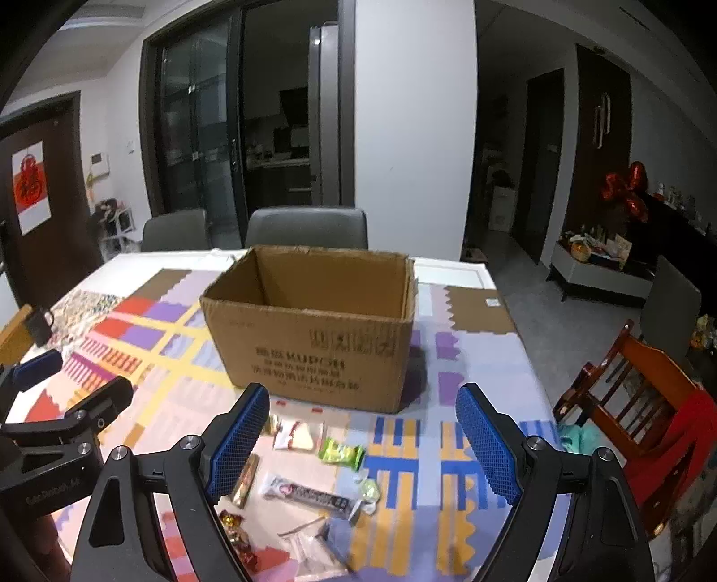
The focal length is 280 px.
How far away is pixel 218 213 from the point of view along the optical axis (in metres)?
1.641

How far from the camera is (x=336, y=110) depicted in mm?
1180

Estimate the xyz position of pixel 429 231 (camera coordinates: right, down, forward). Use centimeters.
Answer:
(35.4, -40.9, 140.6)

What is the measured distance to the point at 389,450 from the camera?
0.286m

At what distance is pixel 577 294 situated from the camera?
6.224 feet

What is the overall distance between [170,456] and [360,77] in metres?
1.477

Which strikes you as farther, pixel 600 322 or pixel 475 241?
pixel 475 241

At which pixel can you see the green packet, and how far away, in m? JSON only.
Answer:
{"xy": [342, 455], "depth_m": 0.270}

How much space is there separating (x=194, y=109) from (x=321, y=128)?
2.956 feet

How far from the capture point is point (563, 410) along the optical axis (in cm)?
34.6

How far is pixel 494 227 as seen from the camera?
315.3 centimetres

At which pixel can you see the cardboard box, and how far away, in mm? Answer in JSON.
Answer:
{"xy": [313, 331], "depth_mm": 259}

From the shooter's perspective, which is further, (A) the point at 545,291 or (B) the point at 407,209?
(A) the point at 545,291

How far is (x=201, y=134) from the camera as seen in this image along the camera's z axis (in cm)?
131.1

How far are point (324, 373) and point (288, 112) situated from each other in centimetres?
372.6

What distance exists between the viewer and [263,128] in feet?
9.957

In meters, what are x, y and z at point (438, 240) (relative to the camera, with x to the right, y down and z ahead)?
(0.410, -0.367, 1.426)

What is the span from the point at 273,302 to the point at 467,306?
1.197 feet

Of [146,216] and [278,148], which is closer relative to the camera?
[146,216]
